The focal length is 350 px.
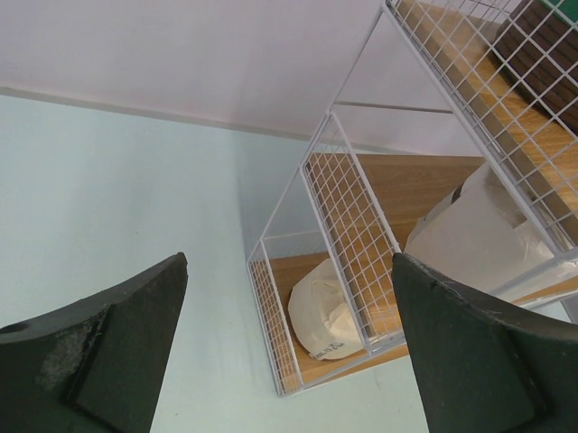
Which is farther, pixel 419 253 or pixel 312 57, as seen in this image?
pixel 312 57

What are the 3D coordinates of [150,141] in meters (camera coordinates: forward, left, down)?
(0.611, 0.246, -0.136)

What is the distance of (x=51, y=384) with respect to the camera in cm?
6.7

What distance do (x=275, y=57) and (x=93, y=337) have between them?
1.972 feet

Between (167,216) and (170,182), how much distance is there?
0.213 feet

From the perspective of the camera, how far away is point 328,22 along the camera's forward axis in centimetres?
55.7

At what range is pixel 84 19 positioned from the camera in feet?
1.646

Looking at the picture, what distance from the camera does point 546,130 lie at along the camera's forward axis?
18.9cm

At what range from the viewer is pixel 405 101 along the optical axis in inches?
28.60

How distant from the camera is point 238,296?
0.516 metres

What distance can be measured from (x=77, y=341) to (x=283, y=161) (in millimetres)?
637

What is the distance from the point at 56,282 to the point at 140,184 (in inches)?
7.41

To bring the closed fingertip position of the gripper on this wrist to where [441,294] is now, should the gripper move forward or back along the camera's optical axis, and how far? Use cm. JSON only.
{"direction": "back", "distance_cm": 4.8}

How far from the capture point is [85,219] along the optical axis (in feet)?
1.636

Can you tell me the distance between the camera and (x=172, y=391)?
0.423 meters

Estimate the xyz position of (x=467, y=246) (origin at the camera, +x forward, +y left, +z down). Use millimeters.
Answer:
(260, -130, 20)

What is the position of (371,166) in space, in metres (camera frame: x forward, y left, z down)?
(0.383, -0.086, -0.057)

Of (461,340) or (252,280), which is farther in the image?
(252,280)

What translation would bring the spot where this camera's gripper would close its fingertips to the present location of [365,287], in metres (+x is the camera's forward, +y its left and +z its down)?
(0.144, -0.063, 0.039)

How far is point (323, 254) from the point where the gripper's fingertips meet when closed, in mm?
453

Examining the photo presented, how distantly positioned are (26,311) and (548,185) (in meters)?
0.518

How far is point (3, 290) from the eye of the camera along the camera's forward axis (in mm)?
419

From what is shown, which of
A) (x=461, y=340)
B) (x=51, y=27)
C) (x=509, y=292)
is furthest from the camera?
(x=51, y=27)

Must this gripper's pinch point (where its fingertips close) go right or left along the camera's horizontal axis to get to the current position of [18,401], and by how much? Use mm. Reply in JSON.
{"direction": "left", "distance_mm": 45}

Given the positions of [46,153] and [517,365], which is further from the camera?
[46,153]

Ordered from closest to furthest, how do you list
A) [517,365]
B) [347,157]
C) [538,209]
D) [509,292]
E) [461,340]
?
1. [517,365]
2. [461,340]
3. [538,209]
4. [509,292]
5. [347,157]

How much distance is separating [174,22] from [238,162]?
244mm
